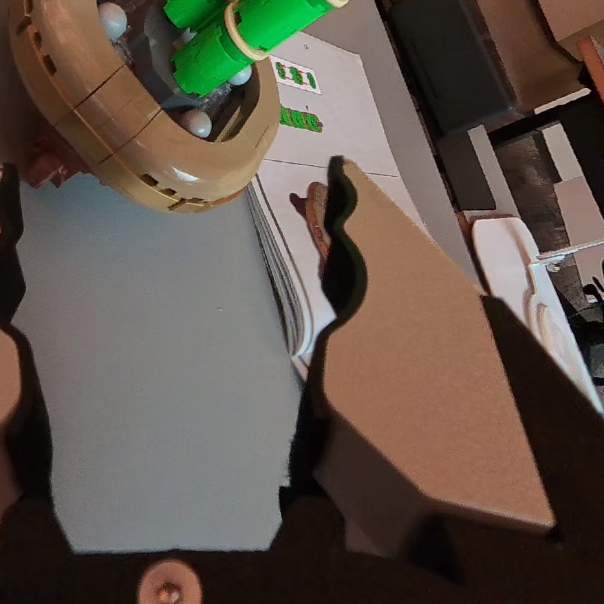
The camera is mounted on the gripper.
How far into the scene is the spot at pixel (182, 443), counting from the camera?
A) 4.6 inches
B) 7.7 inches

B

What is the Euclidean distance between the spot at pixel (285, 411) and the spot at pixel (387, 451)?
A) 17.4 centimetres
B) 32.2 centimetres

A

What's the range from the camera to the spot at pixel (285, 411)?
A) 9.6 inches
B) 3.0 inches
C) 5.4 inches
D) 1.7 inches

A

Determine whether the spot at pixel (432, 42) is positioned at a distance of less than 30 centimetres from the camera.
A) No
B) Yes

A

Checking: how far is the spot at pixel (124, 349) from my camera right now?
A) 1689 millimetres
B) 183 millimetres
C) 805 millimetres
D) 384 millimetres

B

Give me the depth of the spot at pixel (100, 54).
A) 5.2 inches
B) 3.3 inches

A

